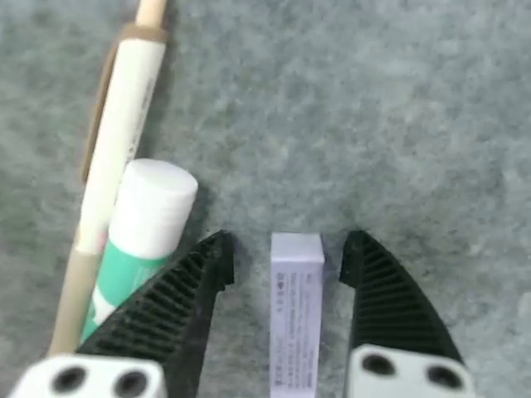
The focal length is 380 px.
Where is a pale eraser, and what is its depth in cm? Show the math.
Position in the image: (296, 315)
Endpoints: (270, 315), (320, 316)
Apparent size = sqrt((320 - 270)**2 + (316 - 315)**2) = 50 px
Actual size ~ 1.5 cm
Distance = focal length * actual size / apparent size = 380 * 1.5 / 50 = 11.4 cm
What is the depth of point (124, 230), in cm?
10.3
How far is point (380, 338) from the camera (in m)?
0.084
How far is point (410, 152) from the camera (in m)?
0.105
